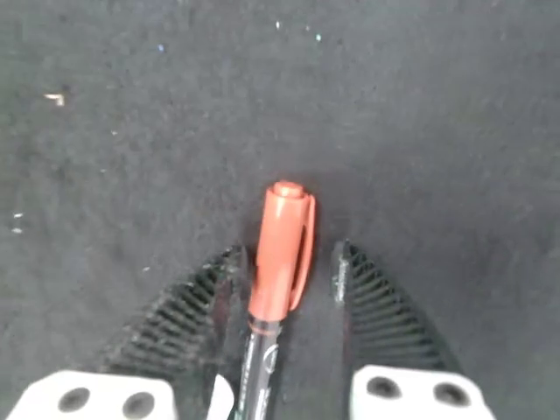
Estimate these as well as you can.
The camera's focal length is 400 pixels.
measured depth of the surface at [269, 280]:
11.7 cm
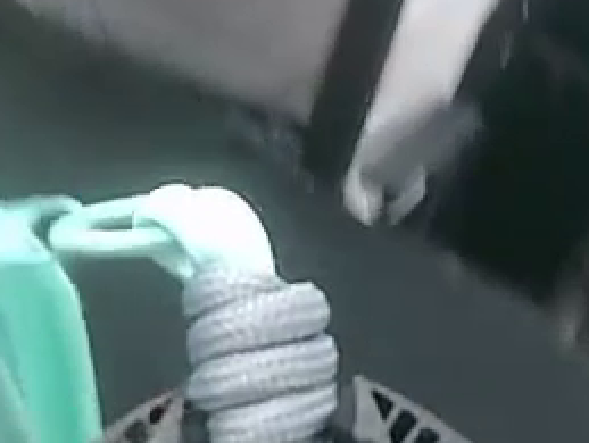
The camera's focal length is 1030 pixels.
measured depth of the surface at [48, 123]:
52.5 cm
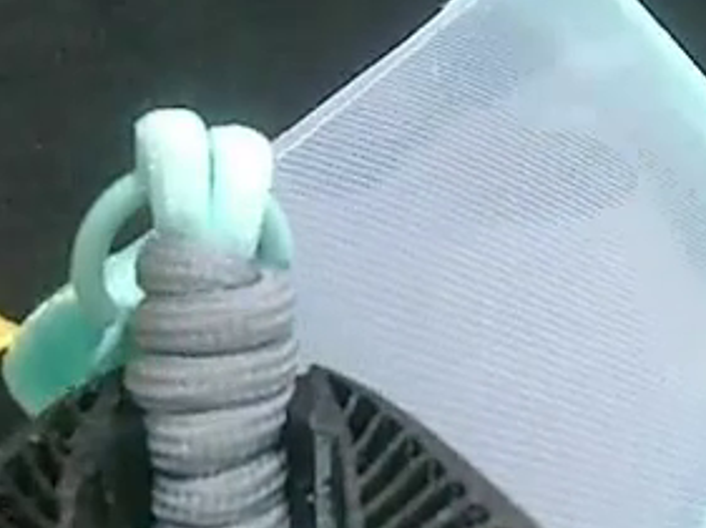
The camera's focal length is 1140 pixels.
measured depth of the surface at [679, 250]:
29.9 cm
